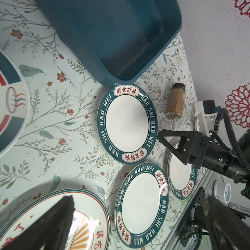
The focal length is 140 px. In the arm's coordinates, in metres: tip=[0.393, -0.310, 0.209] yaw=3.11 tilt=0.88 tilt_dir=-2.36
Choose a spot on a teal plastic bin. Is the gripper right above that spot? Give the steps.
Teal plastic bin: at (123, 32)
Where the gripper would land: (62, 167)
Error right in the picture ≈ 0.119 m
Error up in the picture ≈ 0.301 m
Picture right, in the arm's axes = (cos(yaw), sin(yaw)) = (cos(3.11), sin(3.11)) = (-1.000, 0.032)
Picture up, in the arm's axes = (-sin(yaw), cos(yaw)) = (-0.032, -1.000)
Move = error right * picture right + error up * picture up = 0.119 * (-1.000, 0.032) + 0.301 * (-0.032, -1.000) = (-0.129, -0.297) m
New position = tip + move = (0.393, -0.310) + (-0.129, -0.297) = (0.264, -0.607) m
Length of the move = sqrt((-0.129)^2 + (-0.297)^2) = 0.324 m
Lined up (within 0.02 m)? 0.324 >= 0.02, so no
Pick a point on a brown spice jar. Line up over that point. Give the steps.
Brown spice jar: at (175, 102)
Where the gripper would land: (62, 167)
Error right in the picture ≈ 0.296 m
Error up in the picture ≈ 0.157 m
Picture right, in the arm's axes = (cos(yaw), sin(yaw)) = (cos(3.11), sin(3.11)) = (-1.000, 0.032)
Picture up, in the arm's axes = (-sin(yaw), cos(yaw)) = (-0.032, -1.000)
Move = error right * picture right + error up * picture up = 0.296 * (-1.000, 0.032) + 0.157 * (-0.032, -1.000) = (-0.301, -0.148) m
New position = tip + move = (0.393, -0.310) + (-0.301, -0.148) = (0.092, -0.458) m
Length of the move = sqrt((-0.301)^2 + (-0.148)^2) = 0.335 m
Lined up to begin with (within 0.02 m)? 0.335 >= 0.02, so no
